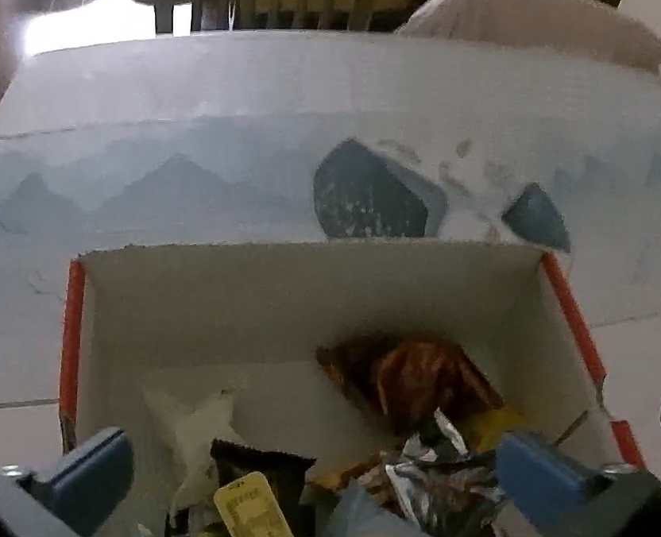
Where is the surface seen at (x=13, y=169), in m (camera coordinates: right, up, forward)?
(-0.266, 0.086, 0.447)

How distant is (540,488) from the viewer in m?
0.110

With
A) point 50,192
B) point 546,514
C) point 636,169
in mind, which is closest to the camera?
point 546,514

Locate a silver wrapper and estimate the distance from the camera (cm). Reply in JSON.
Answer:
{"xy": [439, 474], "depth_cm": 25.6}

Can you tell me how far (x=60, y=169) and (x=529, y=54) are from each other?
600 mm

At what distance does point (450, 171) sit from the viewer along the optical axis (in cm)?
53.4

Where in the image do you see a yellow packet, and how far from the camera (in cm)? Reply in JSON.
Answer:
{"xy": [257, 522], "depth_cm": 23.3}

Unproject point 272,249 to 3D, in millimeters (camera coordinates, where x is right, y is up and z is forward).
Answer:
(-30, 10, 301)

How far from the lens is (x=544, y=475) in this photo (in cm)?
11.0

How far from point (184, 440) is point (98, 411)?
0.047 metres

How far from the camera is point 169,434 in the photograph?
0.308m

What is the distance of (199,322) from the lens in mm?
328

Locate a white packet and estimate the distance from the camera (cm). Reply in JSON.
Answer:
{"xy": [193, 411], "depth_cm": 31.4}

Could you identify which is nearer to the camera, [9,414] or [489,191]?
[9,414]

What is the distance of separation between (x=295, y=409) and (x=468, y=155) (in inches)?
12.65

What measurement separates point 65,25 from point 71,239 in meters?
2.058

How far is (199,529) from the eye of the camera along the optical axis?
264 mm

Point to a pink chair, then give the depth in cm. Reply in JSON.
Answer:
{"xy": [539, 9], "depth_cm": 88.1}

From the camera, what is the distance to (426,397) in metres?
0.312

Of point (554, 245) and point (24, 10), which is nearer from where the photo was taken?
point (554, 245)

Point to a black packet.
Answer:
(260,466)

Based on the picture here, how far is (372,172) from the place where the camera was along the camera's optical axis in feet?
1.685

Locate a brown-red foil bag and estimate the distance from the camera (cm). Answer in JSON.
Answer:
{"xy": [415, 375], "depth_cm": 31.5}
